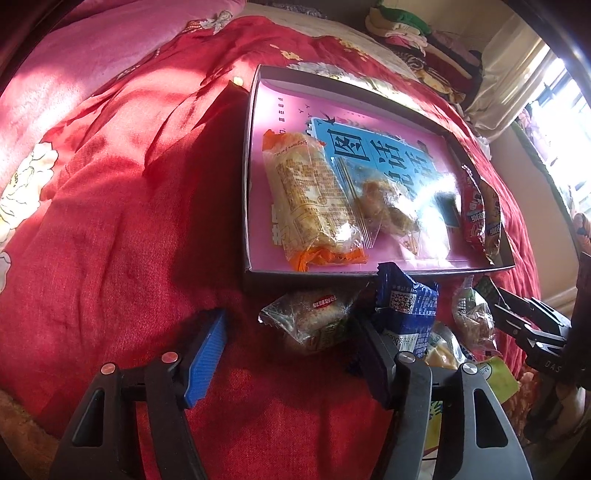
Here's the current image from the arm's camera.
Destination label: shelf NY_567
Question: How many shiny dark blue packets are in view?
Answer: One

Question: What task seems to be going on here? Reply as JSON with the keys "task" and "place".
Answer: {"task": "moving wrapped snacks into or out of a box", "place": "on red bedding"}

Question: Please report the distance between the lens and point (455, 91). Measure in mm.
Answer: 1044 millimetres

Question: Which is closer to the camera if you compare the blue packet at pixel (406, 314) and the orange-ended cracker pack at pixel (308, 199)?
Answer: the blue packet

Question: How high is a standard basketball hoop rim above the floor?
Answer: 10 feet (about 3.05 m)

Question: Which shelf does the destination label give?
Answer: NY_567

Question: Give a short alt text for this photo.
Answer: Gripper near a box of wrapped snacks on red fabric

